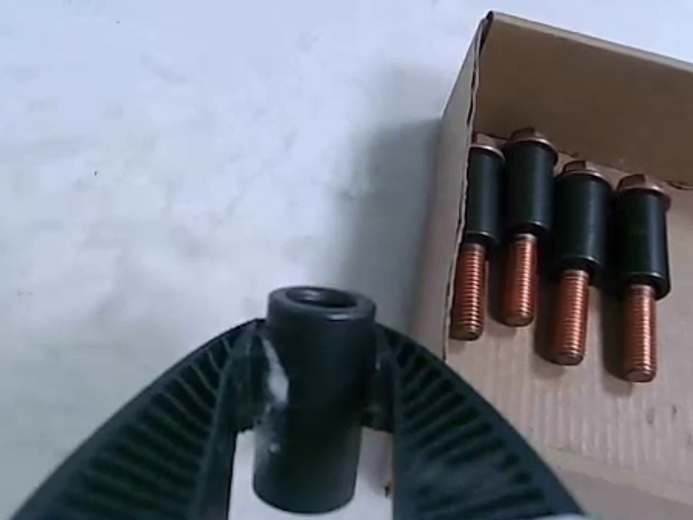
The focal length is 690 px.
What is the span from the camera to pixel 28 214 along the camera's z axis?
0.704ft

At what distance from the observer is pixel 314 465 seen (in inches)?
4.94

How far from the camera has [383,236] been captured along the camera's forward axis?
9.12 inches

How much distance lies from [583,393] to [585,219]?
0.057 meters

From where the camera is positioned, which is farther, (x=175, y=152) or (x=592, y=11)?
(x=592, y=11)

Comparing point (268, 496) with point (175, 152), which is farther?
point (175, 152)

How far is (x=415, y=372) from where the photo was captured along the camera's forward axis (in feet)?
0.394

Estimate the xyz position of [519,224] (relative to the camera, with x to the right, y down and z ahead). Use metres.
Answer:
(0.056, -0.012, 0.224)

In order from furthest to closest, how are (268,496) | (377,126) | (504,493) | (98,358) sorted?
(377,126)
(98,358)
(268,496)
(504,493)

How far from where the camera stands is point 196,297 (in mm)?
208

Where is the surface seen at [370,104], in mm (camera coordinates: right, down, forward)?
(10, -60, 266)

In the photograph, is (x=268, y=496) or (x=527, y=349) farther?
(x=527, y=349)

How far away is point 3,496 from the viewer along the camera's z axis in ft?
0.557

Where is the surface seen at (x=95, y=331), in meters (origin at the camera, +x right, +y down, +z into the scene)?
(-0.071, 0.020, 0.197)

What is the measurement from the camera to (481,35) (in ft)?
0.755

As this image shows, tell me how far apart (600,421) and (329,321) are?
0.121 metres

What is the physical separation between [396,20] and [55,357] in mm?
197

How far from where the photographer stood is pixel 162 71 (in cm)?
25.9

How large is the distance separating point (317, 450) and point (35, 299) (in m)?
0.115

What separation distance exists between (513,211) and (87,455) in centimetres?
16.5

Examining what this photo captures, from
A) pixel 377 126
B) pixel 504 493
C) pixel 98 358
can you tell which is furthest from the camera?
pixel 377 126

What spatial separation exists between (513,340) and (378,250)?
52 mm

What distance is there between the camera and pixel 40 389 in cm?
18.5
